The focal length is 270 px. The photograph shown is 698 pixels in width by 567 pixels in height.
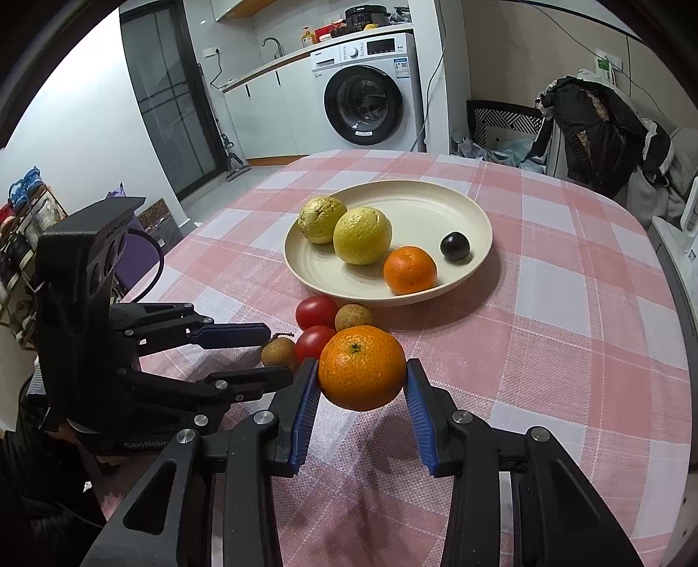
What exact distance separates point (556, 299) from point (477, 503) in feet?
0.67

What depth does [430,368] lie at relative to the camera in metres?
0.17

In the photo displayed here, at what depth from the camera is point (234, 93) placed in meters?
1.54

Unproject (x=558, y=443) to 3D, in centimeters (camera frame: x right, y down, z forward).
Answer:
(6.2, 4.5, 5.9)

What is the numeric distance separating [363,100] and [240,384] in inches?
65.55

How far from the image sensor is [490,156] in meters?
1.12

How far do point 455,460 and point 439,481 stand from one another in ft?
0.26

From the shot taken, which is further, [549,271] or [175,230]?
[175,230]

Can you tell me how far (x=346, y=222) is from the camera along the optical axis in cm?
21.2

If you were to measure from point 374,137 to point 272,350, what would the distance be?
1.38 meters

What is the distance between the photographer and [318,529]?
0.11 m

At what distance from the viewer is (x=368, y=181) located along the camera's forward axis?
38.0cm

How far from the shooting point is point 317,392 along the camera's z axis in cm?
10.8

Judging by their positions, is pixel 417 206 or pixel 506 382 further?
pixel 417 206

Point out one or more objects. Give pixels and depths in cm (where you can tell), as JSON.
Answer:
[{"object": "plate", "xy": [463, 209], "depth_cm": 25.7}, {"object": "dark plum", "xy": [454, 246], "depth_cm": 21.4}, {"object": "orange", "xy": [362, 367], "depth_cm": 10.4}, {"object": "counter", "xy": [294, 56]}]

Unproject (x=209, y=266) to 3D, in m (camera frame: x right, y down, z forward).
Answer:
(-0.192, -0.045, 0.296)

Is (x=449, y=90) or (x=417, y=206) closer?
(x=417, y=206)

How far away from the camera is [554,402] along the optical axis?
0.433 feet
